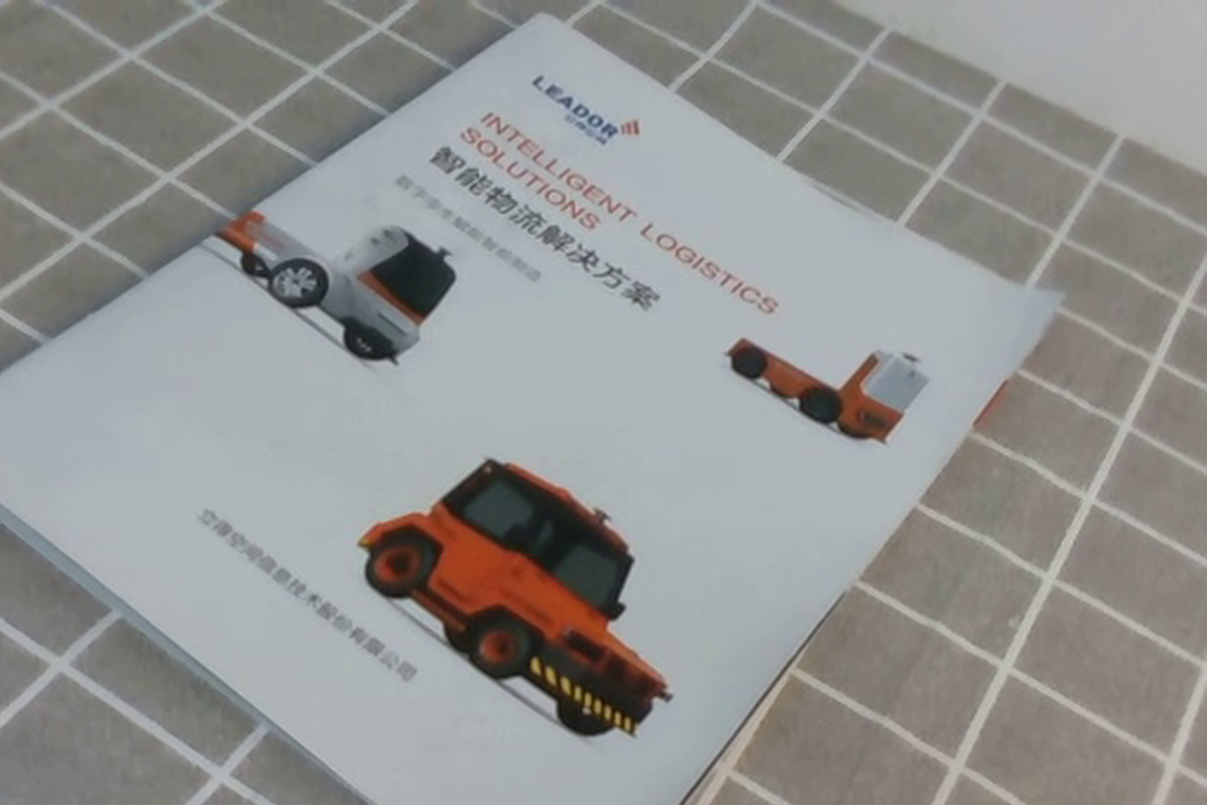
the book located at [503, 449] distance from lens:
16.3 inches
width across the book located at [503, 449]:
8.5 inches
